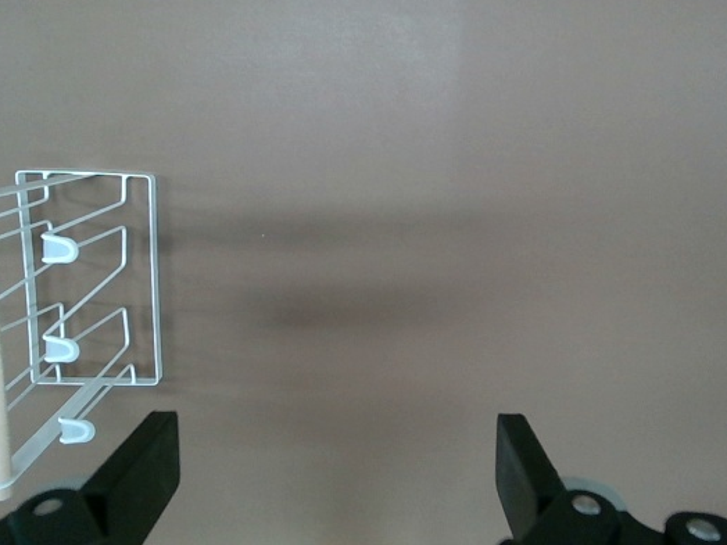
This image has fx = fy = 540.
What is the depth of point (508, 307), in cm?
58.2
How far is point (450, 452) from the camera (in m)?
0.61
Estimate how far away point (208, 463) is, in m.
0.60
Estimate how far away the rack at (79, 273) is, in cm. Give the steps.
Actual size ≈ 26.2 cm
Edge pixels: (38, 169), (47, 445)
Size in the image = sqrt((47 - 38)^2 + (445 - 169)^2) = 276 px
Depth = focal length * actual size / size in the image = 540 * 26.2 / 276 = 51.3 cm
